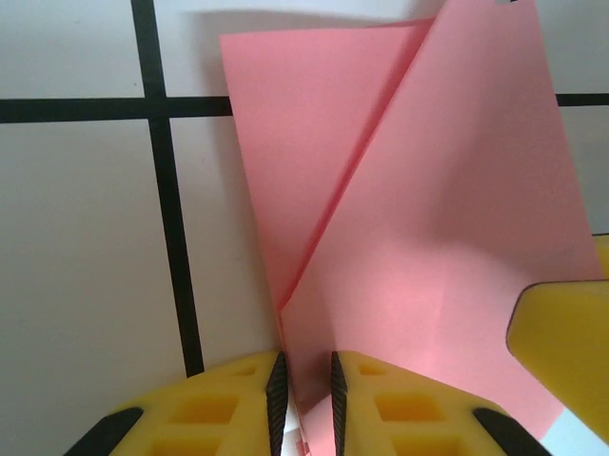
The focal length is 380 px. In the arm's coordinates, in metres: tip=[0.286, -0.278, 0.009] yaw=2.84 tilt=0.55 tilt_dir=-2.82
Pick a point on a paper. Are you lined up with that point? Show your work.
Paper: pixel (428, 237)
Where the gripper would land: (308, 367)
Gap right in the image ≈ 0.032 m
Gap up in the image ≈ 0.032 m
Image right, in the arm's axes = (cos(yaw), sin(yaw)) = (cos(2.84), sin(2.84)) = (-0.955, 0.297)
Image up, in the arm's axes = (-sin(yaw), cos(yaw)) = (-0.297, -0.955)
Move = gap right × image right + gap up × image up = 0.032 × (-0.955, 0.297) + 0.032 × (-0.297, -0.955) = (-0.040, -0.021) m
New position = tip + move = (0.286, -0.278) + (-0.040, -0.021) = (0.246, -0.299) m
Length of the move = √((-0.040)² + (-0.021)²) = 0.045 m
Lined up (within 0.02 m)? 0.045 ≥ 0.02, so no
